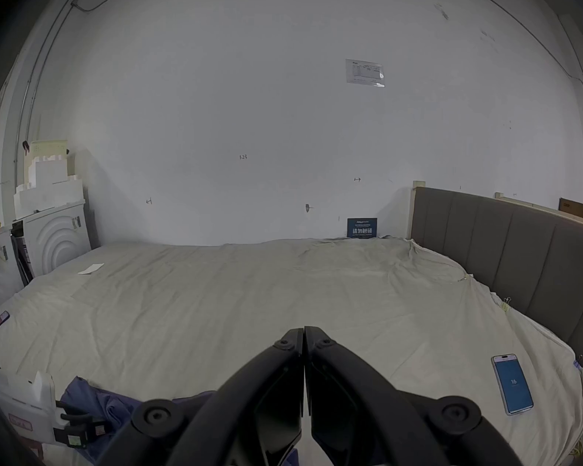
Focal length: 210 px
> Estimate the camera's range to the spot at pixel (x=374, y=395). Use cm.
5 cm
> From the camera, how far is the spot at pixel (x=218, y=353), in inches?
15 in
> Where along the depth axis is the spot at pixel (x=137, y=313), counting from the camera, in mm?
471 mm
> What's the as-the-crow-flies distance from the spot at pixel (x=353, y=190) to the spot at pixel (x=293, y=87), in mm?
652 mm
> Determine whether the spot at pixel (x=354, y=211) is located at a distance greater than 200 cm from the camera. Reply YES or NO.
NO
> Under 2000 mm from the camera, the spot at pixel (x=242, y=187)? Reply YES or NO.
YES
